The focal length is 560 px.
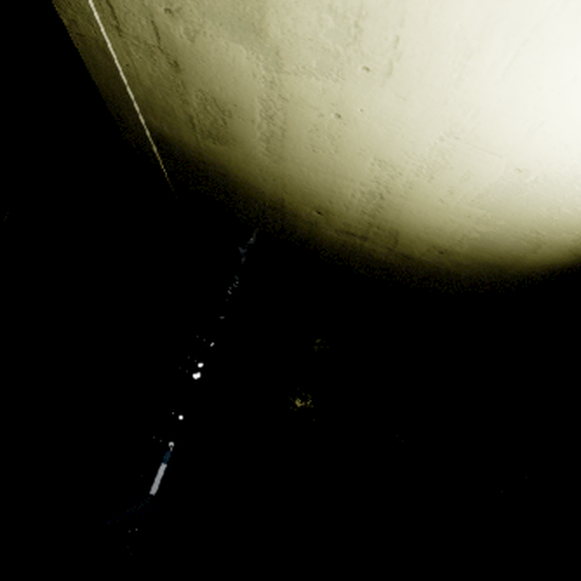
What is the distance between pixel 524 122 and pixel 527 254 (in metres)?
1.59

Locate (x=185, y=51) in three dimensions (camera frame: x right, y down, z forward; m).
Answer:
(-0.59, -1.35, 3.01)

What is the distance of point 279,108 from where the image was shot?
3266 millimetres

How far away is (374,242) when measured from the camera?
15.8 ft

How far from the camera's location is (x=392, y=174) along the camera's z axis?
3589mm

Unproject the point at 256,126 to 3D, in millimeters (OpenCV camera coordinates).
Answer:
(-225, -1085, 3555)

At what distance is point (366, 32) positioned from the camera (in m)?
2.43

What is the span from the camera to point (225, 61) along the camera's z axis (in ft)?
9.78

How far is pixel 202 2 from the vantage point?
102 inches

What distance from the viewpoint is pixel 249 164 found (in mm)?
4148

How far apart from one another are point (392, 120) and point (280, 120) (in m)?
0.73

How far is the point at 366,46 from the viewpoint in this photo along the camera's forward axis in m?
2.51

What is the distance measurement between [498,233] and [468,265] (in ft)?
2.42

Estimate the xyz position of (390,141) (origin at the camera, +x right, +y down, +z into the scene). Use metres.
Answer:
(0.58, -0.88, 3.22)

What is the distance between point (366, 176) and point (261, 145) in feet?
2.45

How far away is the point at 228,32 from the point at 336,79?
60cm

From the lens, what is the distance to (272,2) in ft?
7.98
